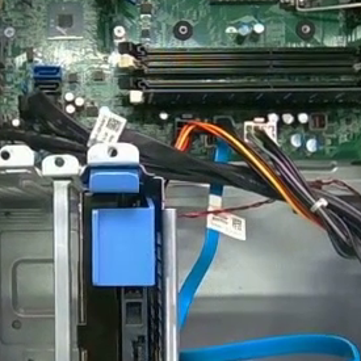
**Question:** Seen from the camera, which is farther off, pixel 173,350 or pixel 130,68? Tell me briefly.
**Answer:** Probably pixel 130,68.

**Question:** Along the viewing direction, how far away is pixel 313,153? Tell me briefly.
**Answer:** Close to 33.3 centimetres.

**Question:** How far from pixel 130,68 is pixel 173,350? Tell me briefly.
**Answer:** ~18.0 centimetres

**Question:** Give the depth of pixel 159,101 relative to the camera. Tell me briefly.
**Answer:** About 31.3 centimetres from the camera.

